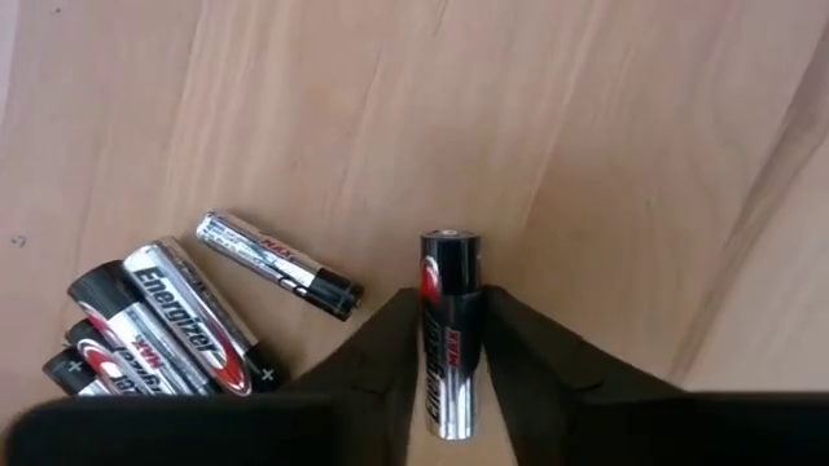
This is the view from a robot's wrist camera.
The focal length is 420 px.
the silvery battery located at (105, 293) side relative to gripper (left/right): Left
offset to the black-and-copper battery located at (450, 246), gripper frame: 0.3 centimeters left, 2.3 centimeters up, 1.3 centimeters back
